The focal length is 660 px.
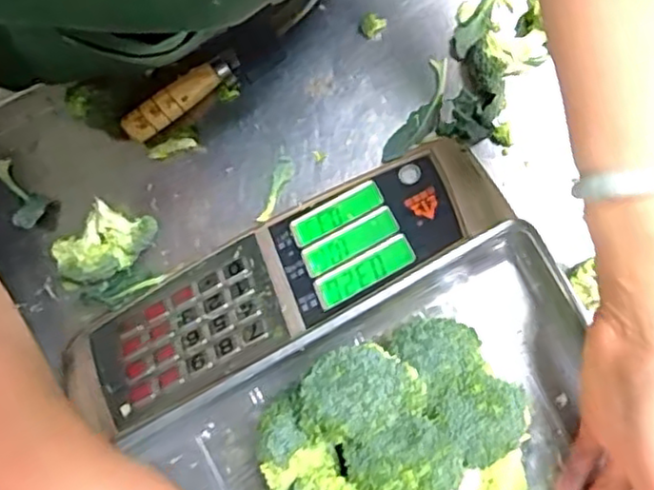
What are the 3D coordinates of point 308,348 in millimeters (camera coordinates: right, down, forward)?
(-8, 64, 429)

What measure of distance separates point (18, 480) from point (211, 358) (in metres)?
0.18

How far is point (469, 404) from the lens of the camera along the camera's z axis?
35.2 centimetres

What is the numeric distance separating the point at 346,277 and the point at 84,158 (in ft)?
0.88

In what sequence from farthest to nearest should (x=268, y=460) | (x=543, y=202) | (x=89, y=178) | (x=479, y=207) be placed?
(x=89, y=178) > (x=543, y=202) > (x=479, y=207) > (x=268, y=460)

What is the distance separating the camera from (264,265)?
0.51 metres

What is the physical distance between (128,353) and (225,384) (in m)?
0.10

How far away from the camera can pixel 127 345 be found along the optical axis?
50.5cm

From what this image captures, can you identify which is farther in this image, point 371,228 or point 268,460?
point 371,228

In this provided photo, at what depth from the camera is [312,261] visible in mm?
494

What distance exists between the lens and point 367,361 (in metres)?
0.35

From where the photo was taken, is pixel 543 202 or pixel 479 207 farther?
pixel 543 202

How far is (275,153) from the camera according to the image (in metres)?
0.55

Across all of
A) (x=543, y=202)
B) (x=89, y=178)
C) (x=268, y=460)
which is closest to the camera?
(x=268, y=460)

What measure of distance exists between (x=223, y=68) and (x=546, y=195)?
0.29m

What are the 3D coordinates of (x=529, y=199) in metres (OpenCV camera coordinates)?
(0.168, -0.038, 0.520)

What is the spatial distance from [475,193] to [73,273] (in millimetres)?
308

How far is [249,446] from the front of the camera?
1.384 ft

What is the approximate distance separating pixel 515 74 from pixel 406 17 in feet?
0.35

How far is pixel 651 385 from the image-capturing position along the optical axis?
0.29 meters

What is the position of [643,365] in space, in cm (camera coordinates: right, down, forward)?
(14.6, 5.6, 29.0)

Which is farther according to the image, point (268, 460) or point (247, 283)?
point (247, 283)

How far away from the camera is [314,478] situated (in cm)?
36.2
